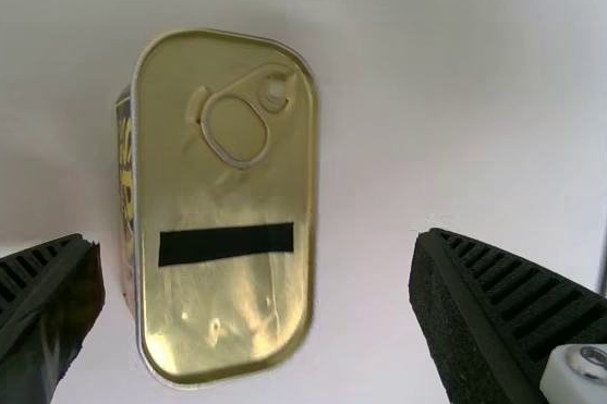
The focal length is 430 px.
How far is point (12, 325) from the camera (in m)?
0.08
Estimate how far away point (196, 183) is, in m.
0.11
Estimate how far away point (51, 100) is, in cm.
13.7
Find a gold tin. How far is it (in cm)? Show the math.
Pixel: (225, 198)
Opposite edges: (216, 31), (216, 380)
Size in pixels = 380 - 31 = 349 px
Physical size ~ 9.4 cm
Distance = focal length * physical size / size in pixels = 430 * 9.4 / 349 = 11.6 cm
